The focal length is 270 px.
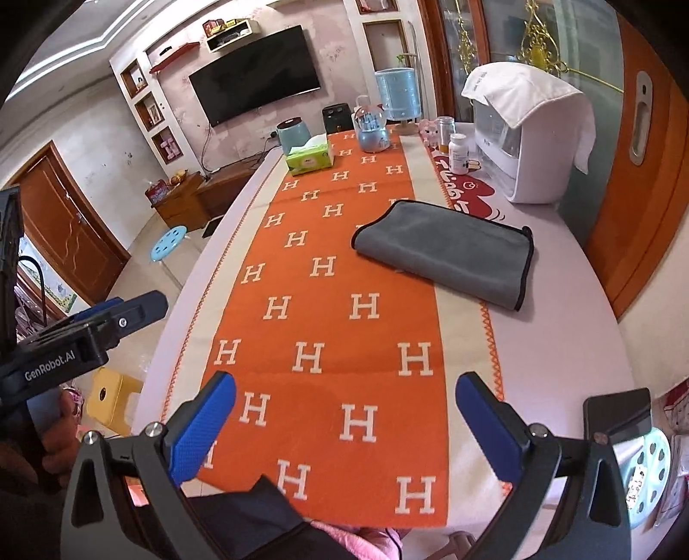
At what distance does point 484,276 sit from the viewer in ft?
1.160

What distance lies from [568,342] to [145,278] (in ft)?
9.824

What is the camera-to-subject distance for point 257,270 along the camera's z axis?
20.08 inches

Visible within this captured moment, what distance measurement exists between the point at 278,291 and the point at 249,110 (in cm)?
224.6

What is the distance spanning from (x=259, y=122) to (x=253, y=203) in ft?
6.190

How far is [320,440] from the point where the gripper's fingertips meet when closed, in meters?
0.217

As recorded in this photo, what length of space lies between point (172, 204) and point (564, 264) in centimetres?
288.4

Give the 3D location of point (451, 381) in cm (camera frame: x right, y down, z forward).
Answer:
(13.2, 10.7, 29.8)

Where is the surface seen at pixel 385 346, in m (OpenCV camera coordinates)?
(0.054, 0.069, 0.349)

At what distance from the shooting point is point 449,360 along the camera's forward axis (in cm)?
31.6

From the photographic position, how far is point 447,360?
0.316m

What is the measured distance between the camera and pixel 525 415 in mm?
243

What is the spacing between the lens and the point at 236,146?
2.127 meters

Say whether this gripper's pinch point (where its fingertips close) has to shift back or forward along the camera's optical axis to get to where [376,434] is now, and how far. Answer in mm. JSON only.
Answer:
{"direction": "forward", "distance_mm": 152}

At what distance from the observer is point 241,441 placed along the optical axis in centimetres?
30.5

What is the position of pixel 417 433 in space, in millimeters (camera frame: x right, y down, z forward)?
(85, 160, 270)

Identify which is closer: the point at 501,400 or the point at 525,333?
the point at 501,400

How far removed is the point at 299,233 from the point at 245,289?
0.169 metres

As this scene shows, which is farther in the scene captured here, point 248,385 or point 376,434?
point 248,385

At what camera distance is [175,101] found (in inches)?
64.05

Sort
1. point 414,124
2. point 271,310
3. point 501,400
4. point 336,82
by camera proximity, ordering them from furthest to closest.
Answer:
point 336,82 → point 414,124 → point 271,310 → point 501,400

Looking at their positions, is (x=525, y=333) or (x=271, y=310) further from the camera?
(x=271, y=310)

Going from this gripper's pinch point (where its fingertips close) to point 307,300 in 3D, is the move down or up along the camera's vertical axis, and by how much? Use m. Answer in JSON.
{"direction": "up", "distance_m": 0.029}

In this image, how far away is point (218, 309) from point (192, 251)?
6.693 ft

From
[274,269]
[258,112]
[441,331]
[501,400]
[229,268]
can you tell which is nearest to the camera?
[501,400]

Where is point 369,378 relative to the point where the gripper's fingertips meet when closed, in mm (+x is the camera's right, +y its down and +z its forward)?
(30, 70, 198)

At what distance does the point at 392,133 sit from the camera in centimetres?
81.7
